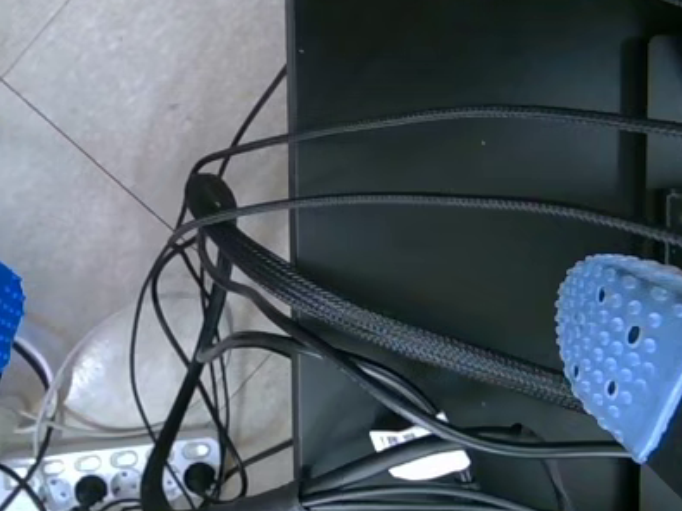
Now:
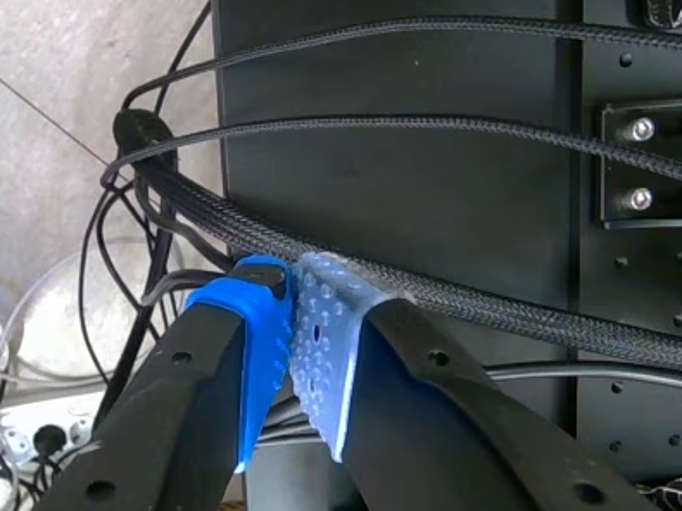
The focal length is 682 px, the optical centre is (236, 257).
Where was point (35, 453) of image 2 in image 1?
[76, 502]
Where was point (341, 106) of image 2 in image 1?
[408, 182]
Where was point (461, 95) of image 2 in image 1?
[526, 176]
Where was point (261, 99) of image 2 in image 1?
[333, 173]
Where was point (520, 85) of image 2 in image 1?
[584, 168]
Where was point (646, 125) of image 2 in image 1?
out of view
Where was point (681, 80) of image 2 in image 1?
out of view
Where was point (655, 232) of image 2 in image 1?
out of view
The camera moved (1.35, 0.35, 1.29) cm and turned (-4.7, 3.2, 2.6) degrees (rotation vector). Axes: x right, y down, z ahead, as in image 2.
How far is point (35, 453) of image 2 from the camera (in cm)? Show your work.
Same point in image 1: (76, 502)
Lens distortion: small
Without the rotation = (76, 502) rotated by (4.7, -3.2, -2.6) degrees = (50, 451)
Disparity in x = 50 - 35 = 15 px
Pixels from centre = 50 - 236 = -186 px
Depth = (focal length · move right - pixels from centre · move ahead) / disparity = (682 · 1.35 - (-186) · 1.29) / 15 = (920.7 - (-239.94)) / 15 = 1160.64 / 15 = 77.4 cm
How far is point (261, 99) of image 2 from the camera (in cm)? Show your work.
Same point in image 1: (333, 173)
Lens distortion: small
Without the rotation = (333, 173) rotated by (4.7, -3.2, -2.6) degrees = (290, 113)
Disparity in x = 290 - 261 = 29 px
Pixels from centre = 290 - 236 = 54 px
Depth = (focal length · move right - pixels from centre · move ahead) / disparity = (682 · 1.35 - 54 · 1.29) / 29 = (920.7 - 69.66) / 29 = 851.04 / 29 = 29.3 cm
